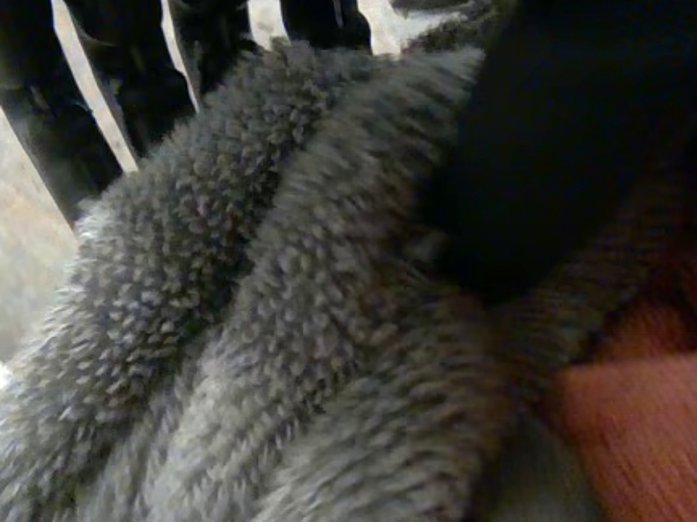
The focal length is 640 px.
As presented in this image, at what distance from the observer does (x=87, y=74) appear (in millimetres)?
416

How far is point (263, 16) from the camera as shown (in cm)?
43.1

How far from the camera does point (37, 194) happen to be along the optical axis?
417 mm

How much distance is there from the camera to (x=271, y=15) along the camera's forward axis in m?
0.432

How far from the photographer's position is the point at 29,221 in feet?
1.366

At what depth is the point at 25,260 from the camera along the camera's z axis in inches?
16.43

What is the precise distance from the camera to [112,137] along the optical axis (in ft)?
1.380
